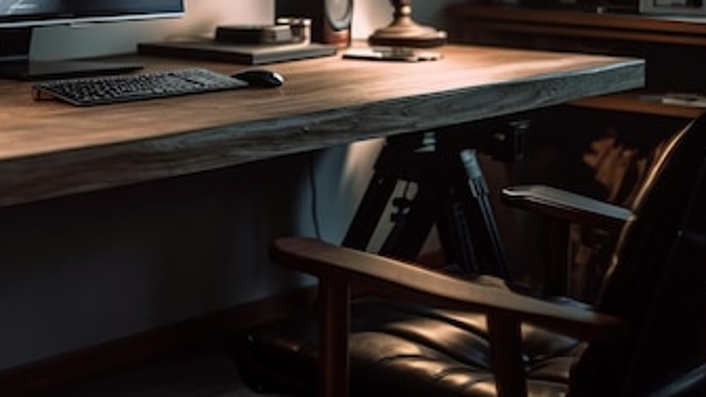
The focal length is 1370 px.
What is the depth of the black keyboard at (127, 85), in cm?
242.2
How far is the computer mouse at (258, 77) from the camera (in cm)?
256.6
